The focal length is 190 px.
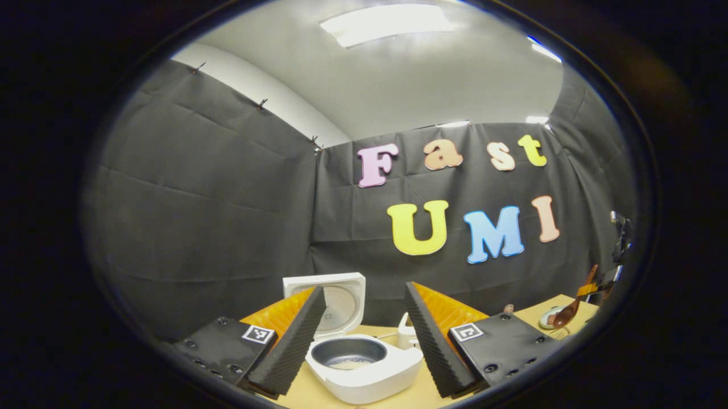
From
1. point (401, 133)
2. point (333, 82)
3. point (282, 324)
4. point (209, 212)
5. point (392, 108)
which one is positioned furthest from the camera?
point (392, 108)

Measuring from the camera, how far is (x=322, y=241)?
1196 mm

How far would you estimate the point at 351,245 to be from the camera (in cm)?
111.2

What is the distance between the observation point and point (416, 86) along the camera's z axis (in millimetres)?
2003

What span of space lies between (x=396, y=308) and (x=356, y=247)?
0.490 meters

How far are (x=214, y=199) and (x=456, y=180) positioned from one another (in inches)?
52.42

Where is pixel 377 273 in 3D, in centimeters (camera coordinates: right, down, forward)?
(7.6, 44.8, 98.2)

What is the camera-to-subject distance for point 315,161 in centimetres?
155.1

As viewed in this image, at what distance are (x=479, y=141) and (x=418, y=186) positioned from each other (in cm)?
61.8

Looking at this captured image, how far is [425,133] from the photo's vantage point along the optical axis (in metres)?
1.233

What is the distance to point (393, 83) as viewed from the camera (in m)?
2.015

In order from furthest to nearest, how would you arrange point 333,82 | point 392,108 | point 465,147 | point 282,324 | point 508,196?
point 392,108
point 333,82
point 465,147
point 508,196
point 282,324

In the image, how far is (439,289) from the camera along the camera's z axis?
0.833m

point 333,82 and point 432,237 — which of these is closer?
point 432,237

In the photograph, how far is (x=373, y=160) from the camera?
4.325ft

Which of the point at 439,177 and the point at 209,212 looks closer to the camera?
the point at 209,212

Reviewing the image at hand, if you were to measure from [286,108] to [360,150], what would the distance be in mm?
1578

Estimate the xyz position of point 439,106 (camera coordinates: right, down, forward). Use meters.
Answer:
(1.205, -1.791, 2.298)

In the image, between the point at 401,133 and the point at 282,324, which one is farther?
the point at 401,133

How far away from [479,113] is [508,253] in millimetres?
2733

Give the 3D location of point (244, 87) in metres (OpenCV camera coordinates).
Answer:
(-1.409, -1.582, 1.334)

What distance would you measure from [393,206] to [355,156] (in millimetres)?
596

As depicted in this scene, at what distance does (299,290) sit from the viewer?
17.03 inches
